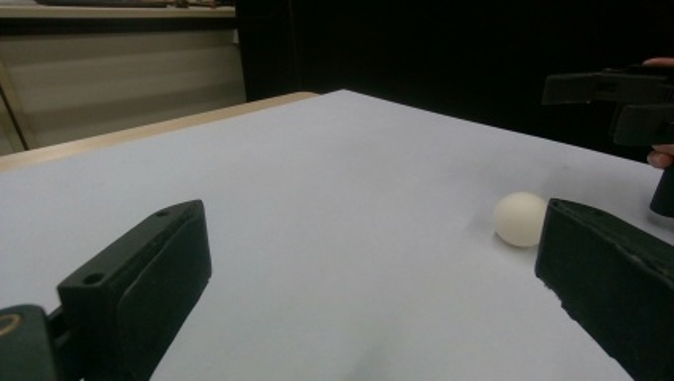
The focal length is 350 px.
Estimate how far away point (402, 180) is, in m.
0.343
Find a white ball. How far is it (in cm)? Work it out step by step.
Position in the image: (520, 208)
Opposite edges: (513, 243), (524, 192)
Size in pixels = √((524 − 513)² + (243 − 192)²) = 52 px
Real size ≈ 3.8 cm
Depth = focal length × real size / size in pixels = 350 × 3.8 / 52 = 25.6 cm
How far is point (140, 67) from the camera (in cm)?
137.7
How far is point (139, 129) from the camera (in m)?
0.479
